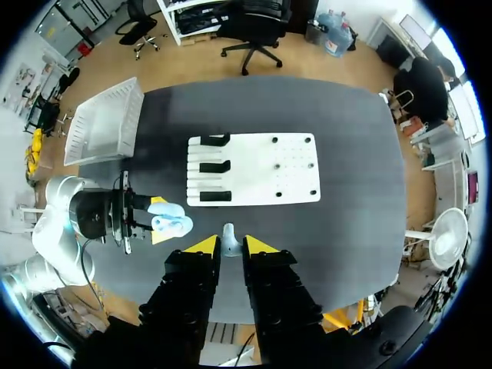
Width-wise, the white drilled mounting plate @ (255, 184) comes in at 15.7 cm.
